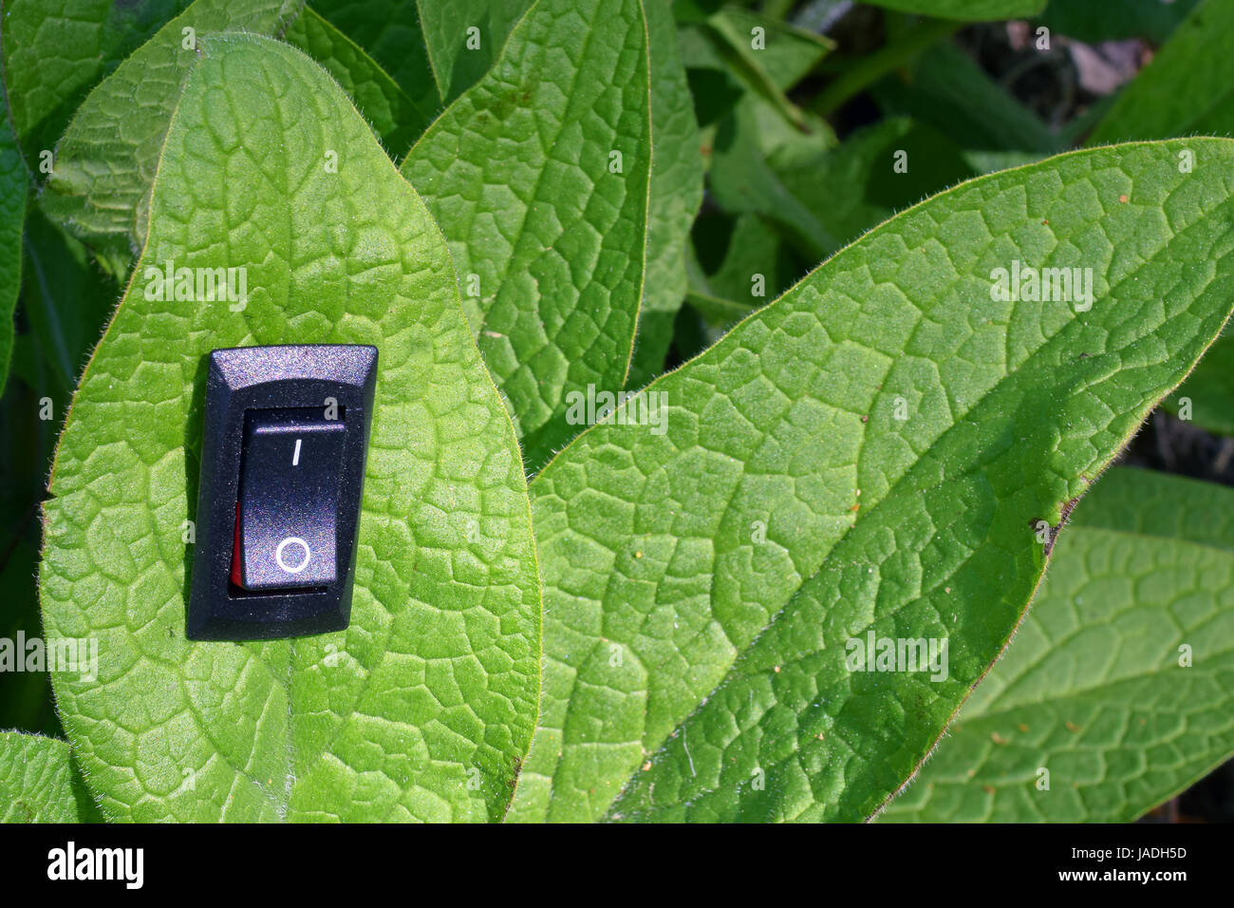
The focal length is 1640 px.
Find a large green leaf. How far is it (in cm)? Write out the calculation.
Position in the image: (416, 517)
Opposite edges: (268, 41), (317, 813)
Span in the image = √((317 − 268)² + (813 − 41)²) = 774 px
True span ≈ 8.0 cm
Depth = focal length × true span ÷ span in the image = 1640 × 8.0 ÷ 774 = 17.0 cm
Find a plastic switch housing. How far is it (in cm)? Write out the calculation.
Position in the image: (279, 489)
Opposite edges: (257, 637), (304, 346)
Span in the image = √((304 − 257)² + (637 − 346)²) = 295 px
True span ≈ 3.0 cm
Depth = focal length × true span ÷ span in the image = 1640 × 3.0 ÷ 295 = 16.7 cm
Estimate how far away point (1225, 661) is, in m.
0.26
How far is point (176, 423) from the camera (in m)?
0.16
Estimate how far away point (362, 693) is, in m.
0.18
